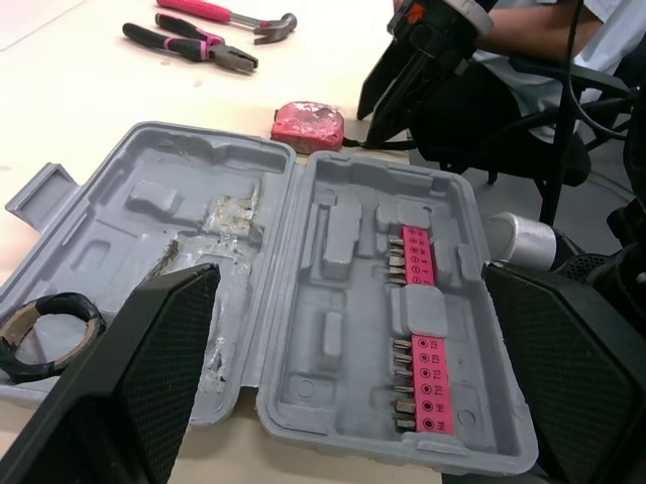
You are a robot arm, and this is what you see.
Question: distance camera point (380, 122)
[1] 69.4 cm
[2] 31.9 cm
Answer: [2]

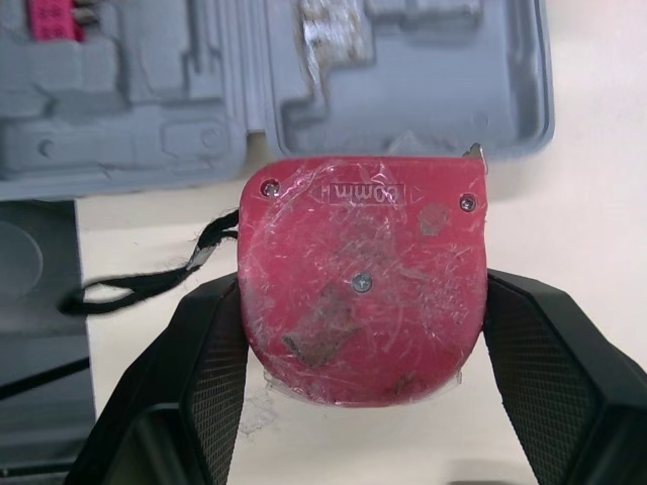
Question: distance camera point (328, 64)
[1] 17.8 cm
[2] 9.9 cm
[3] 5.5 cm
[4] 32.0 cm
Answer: [1]

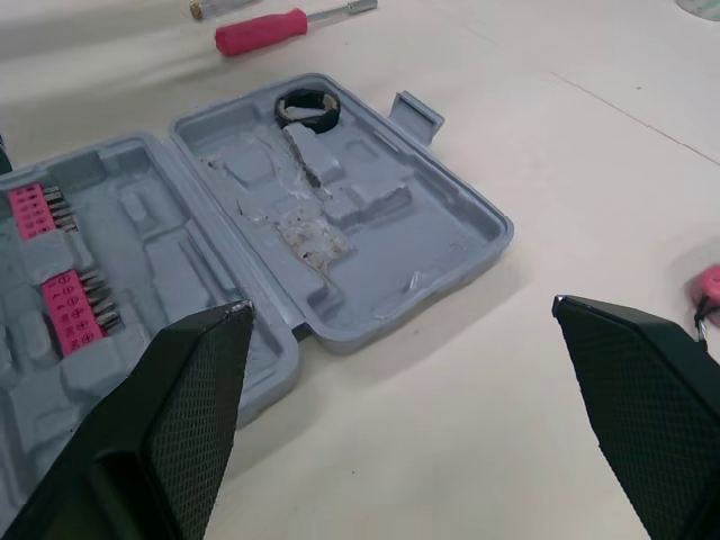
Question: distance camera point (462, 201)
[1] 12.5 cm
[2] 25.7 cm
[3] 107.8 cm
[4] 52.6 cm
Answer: [2]

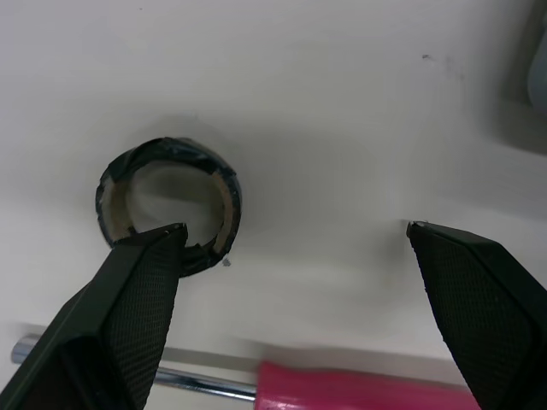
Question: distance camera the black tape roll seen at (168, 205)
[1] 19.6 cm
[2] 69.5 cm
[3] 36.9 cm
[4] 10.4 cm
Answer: [4]

